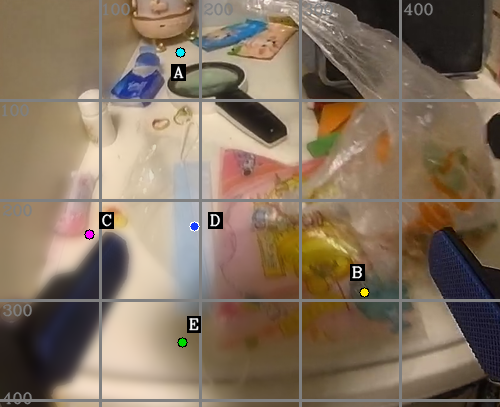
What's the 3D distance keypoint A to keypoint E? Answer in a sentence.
The straight-line distance between keypoint A and keypoint E is 476 mm.
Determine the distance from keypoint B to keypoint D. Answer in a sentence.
The real-world distance between keypoint B and keypoint D is approximately 156 mm.
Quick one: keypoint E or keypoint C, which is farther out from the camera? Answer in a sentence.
Between keypoint C and keypoint E, the object deeper in the scene is keypoint C.
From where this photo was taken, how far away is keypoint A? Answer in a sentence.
The range from the camera to keypoint A is 569 mm.
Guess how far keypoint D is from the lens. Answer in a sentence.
The photo places keypoint D at a depth of 325 mm.
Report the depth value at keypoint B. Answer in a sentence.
From the lens, keypoint B is about 271 mm away.
